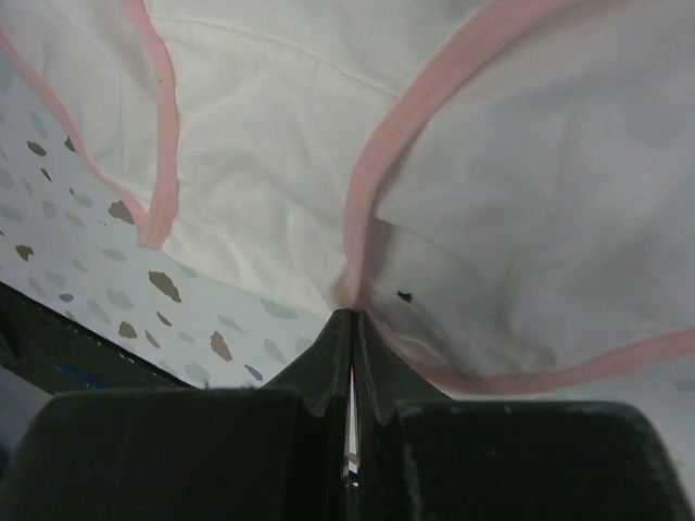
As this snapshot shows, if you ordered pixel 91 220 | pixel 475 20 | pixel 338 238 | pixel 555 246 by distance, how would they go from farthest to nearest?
1. pixel 91 220
2. pixel 338 238
3. pixel 555 246
4. pixel 475 20

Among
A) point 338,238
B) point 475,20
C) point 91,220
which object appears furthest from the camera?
point 91,220

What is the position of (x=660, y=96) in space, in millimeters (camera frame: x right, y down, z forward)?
(62, -35, 85)

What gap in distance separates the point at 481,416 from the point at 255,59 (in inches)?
4.52

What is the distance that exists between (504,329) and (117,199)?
0.528 ft

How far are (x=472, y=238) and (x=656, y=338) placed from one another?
0.056 m

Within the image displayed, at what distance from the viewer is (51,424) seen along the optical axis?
33 mm

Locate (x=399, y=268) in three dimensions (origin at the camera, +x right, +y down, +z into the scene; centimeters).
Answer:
(1.4, 0.0, 13.7)

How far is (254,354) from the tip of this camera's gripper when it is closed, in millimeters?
76

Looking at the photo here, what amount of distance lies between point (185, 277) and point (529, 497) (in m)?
0.185

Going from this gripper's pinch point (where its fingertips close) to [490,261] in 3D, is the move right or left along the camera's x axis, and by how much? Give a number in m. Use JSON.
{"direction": "right", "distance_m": 0.039}

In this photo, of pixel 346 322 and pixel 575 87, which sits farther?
pixel 346 322

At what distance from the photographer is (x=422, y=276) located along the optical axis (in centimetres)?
13.5

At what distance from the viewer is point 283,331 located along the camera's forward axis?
184 millimetres

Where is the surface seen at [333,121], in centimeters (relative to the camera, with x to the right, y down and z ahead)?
(-0.6, -4.0, 11.6)

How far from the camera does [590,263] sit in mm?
109

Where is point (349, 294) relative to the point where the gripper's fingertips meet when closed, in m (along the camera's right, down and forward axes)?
(-0.001, -0.008, 0.001)

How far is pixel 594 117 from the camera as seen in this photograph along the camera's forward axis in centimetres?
9.2

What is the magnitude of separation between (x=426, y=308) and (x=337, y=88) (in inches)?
2.88

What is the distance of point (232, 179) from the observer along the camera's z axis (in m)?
0.141

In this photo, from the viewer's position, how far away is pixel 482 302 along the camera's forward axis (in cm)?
13.1

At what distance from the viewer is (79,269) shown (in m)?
0.229

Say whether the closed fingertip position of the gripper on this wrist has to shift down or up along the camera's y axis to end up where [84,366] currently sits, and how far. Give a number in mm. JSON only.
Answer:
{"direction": "down", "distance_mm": 53}

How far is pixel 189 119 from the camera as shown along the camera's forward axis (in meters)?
0.137

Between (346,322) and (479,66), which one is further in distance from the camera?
(346,322)

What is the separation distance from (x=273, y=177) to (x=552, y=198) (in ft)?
0.265

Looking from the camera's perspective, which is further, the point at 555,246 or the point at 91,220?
the point at 91,220
